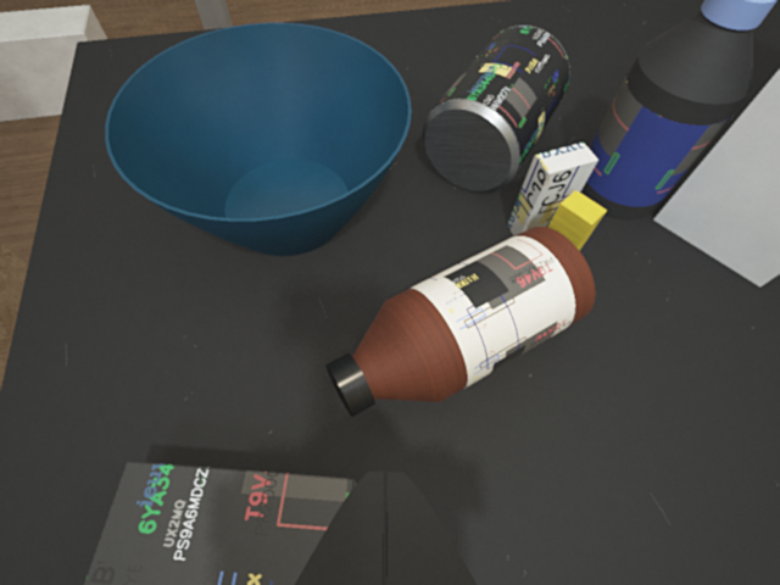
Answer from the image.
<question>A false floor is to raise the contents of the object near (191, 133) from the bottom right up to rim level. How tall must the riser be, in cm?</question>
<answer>8.2</answer>
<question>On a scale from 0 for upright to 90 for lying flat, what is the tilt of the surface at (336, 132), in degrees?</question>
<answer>27</answer>
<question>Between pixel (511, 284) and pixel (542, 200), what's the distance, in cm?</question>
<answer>8.5</answer>
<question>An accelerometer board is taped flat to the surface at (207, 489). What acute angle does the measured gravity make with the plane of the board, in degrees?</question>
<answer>90</answer>
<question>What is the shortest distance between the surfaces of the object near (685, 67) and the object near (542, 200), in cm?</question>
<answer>3.3</answer>
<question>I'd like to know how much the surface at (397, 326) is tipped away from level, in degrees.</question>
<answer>35</answer>
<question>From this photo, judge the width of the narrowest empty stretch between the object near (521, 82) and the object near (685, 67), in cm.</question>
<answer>3.5</answer>
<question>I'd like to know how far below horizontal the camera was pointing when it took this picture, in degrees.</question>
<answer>60</answer>
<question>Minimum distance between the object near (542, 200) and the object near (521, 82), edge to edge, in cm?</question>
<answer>1.8</answer>
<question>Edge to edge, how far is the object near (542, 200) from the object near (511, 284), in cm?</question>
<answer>2.2</answer>
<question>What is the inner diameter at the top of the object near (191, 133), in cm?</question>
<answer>16.6</answer>
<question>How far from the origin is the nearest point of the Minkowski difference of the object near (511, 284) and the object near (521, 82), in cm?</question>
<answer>5.3</answer>
